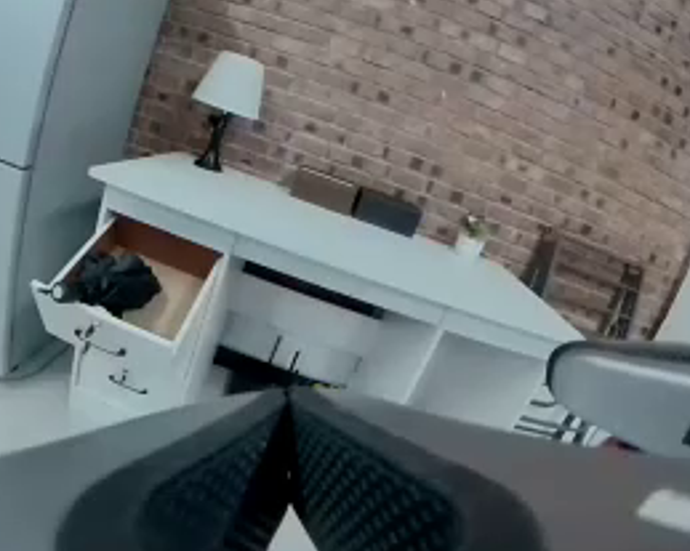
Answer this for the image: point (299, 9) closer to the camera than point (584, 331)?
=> Yes
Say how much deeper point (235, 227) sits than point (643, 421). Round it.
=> ~27 in
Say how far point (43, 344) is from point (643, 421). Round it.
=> ~59 in
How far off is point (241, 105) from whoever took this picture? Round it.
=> ~42 in
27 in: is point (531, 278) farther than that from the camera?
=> Yes
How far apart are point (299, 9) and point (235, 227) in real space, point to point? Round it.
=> ~34 in
